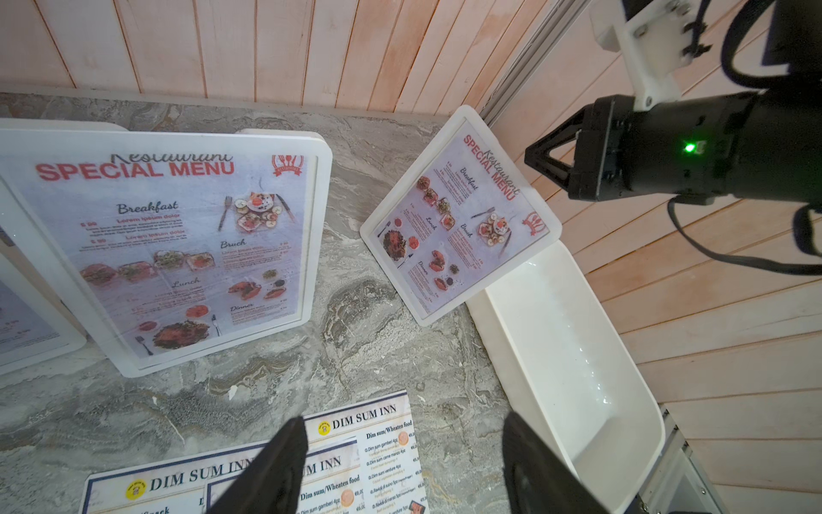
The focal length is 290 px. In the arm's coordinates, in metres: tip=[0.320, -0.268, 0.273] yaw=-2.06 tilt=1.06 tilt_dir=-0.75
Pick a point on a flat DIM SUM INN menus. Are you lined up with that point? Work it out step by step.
Flat DIM SUM INN menus: at (378, 427)
Where the gripper would land if it went straight down: (299, 439)
Offset right in the image ≈ 0.086 m
Offset up in the image ≈ 0.012 m
Image right, in the arm's axes = (cos(yaw), sin(yaw)) = (cos(-2.06), sin(-2.06)) = (-0.470, -0.883)
Image up, in the arm's axes = (-sin(yaw), cos(yaw)) = (0.883, -0.470)
Move = offset right × image right + offset up × image up = 0.086 × (-0.470, -0.883) + 0.012 × (0.883, -0.470) = (-0.030, -0.082) m
Target = tip + move = (0.320, -0.268) + (-0.030, -0.082) = (0.290, -0.350) m
Distance to move = √((-0.030)² + (-0.082)²) = 0.087 m
Lined up (within 0.02 m)? 0.087 ≥ 0.02, so no
